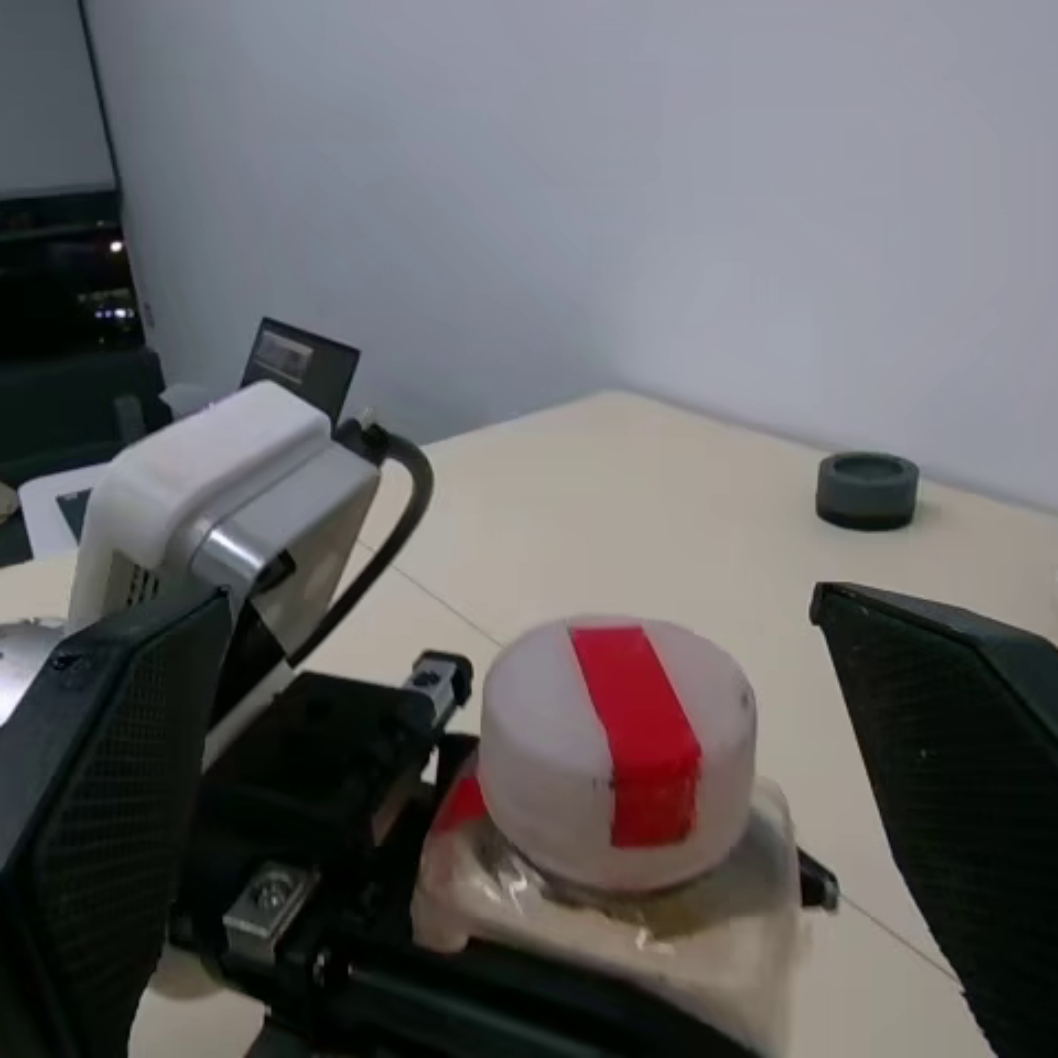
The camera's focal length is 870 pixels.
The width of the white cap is 33 mm.
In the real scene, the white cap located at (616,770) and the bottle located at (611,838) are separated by 10 mm, point to point.
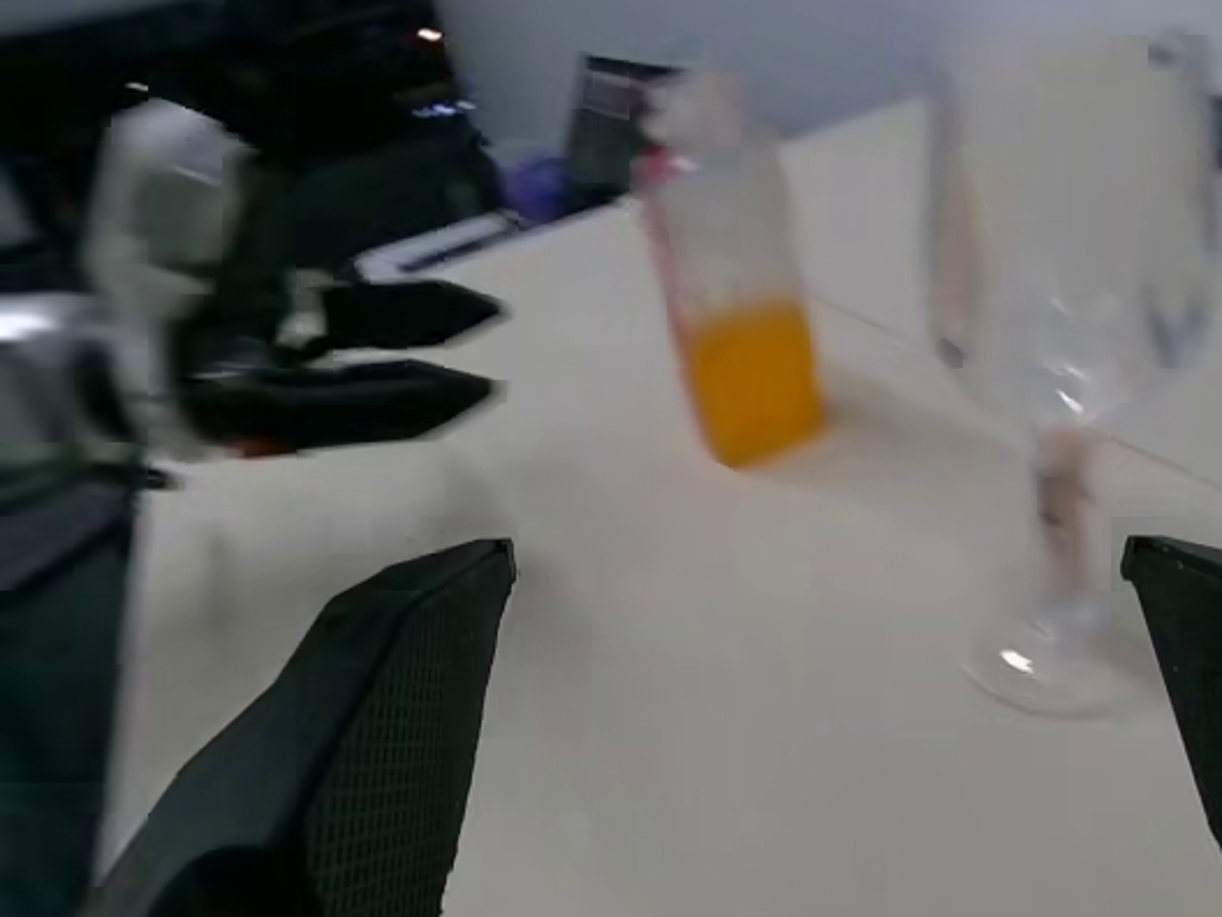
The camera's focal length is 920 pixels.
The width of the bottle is 56 mm.
